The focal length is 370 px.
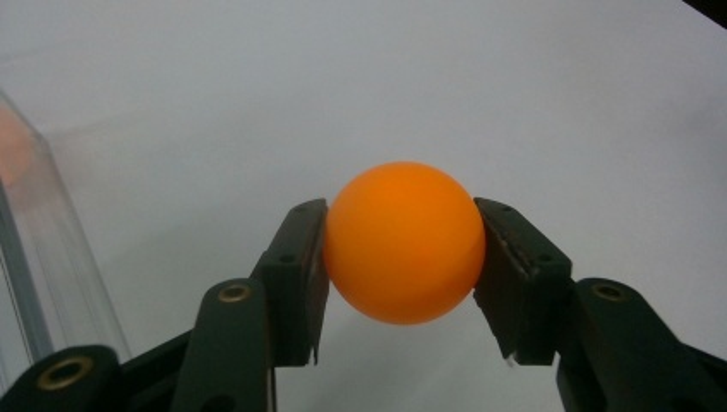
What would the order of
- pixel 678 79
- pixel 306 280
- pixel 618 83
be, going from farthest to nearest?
1. pixel 678 79
2. pixel 618 83
3. pixel 306 280

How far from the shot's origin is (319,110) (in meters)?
0.227

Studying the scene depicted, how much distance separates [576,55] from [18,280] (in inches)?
15.55

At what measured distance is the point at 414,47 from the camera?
27.6 centimetres

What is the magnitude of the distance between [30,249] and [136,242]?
0.132 feet

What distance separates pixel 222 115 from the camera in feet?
0.690

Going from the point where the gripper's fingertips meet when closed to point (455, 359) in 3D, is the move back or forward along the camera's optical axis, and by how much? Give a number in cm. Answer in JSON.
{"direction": "forward", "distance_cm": 5.5}

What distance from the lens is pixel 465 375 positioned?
166 millimetres

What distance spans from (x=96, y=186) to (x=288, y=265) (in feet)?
0.510

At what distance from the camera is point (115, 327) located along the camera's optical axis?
0.149 m

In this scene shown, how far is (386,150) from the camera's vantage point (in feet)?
0.728

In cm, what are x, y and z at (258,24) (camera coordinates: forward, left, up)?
(25.3, 7.2, 12.4)

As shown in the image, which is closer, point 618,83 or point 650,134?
point 650,134

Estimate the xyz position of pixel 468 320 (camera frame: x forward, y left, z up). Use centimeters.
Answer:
(17.9, -5.1, -5.5)

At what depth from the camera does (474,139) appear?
9.47 inches

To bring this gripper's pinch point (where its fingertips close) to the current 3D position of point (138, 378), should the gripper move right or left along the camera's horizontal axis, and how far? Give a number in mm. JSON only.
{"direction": "left", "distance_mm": 46}

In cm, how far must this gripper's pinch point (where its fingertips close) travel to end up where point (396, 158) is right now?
11.3

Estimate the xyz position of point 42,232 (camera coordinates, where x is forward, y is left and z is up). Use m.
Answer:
(0.160, 0.140, -0.011)

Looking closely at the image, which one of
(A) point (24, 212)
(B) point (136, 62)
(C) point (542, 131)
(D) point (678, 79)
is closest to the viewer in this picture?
(A) point (24, 212)

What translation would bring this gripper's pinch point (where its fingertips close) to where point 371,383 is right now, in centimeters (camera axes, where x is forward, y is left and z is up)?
(4.3, 0.6, -6.7)

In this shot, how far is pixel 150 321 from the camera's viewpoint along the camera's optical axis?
15.2 cm

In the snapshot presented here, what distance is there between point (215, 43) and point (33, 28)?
0.319ft

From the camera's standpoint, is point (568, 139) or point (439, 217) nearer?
point (439, 217)

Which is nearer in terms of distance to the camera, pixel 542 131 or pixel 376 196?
pixel 376 196

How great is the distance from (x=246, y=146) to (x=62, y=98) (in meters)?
0.098

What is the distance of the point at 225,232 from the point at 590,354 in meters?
0.157

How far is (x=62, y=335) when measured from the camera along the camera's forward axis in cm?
14.3
